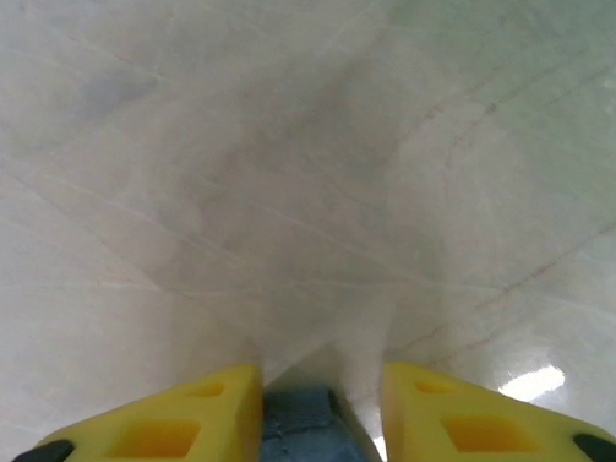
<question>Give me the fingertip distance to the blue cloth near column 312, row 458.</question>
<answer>That's about 0.5 inches.</answer>
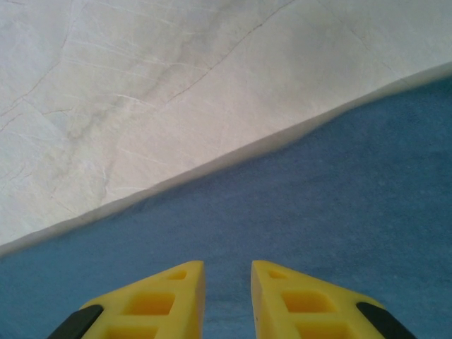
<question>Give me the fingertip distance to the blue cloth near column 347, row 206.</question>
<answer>That's about 3.3 inches.</answer>
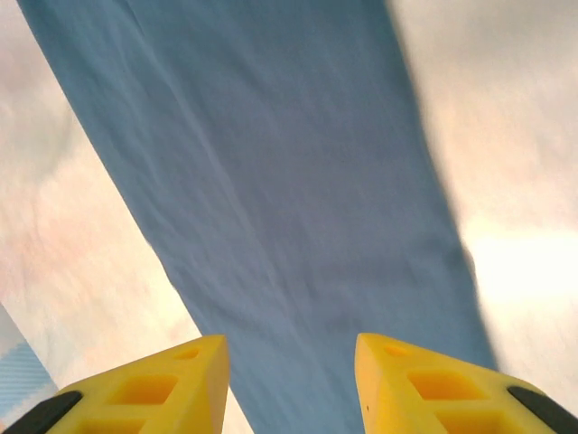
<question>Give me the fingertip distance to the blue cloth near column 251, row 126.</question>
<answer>That's about 5.2 inches.</answer>
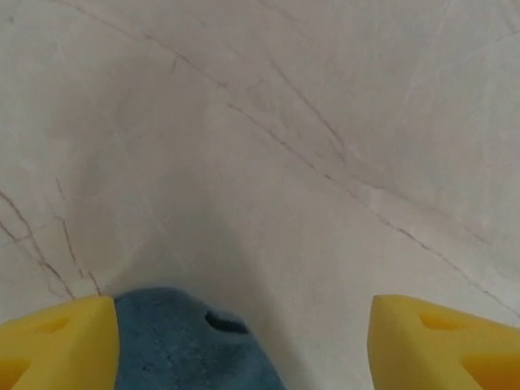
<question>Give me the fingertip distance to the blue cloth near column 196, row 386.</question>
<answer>That's about 1.0 inches.</answer>
